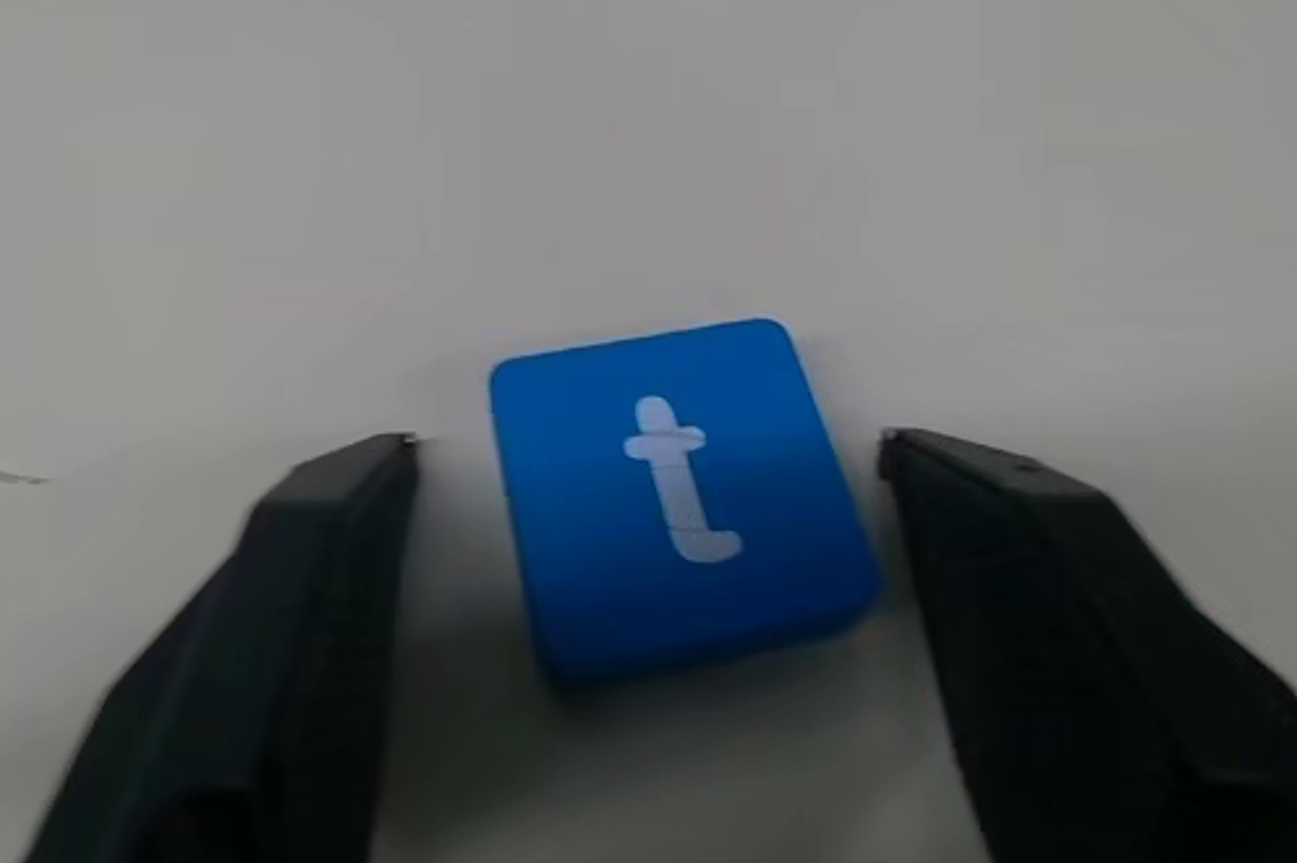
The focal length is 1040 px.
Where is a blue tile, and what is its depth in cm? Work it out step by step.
Location: (681, 503)
Edge pixels: (515, 528), (838, 465)
Span in the image = √((838 − 515)² + (528 − 465)²) = 329 px
Actual span ≈ 3.1 cm
Depth = focal length × actual span ÷ span in the image = 1040 × 3.1 ÷ 329 = 9.8 cm
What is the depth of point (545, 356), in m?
0.103
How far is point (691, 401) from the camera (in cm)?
10.1
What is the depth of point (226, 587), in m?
0.069
